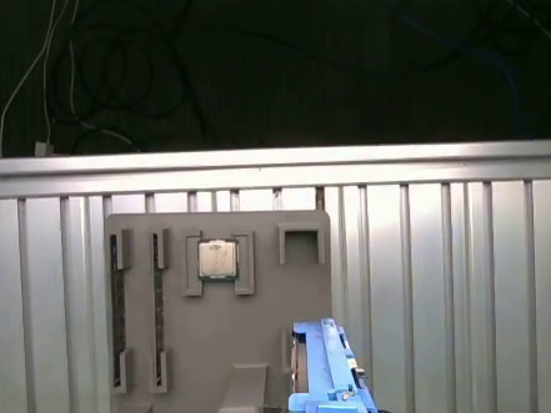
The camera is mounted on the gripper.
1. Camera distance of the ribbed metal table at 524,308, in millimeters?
454 millimeters
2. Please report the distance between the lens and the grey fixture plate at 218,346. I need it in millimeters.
450 millimeters
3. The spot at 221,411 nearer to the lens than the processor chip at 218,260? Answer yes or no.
yes
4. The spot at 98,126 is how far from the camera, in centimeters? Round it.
132 centimeters
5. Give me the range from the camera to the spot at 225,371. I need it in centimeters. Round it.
45 centimeters
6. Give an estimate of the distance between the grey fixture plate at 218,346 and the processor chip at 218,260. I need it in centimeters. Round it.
8 centimeters
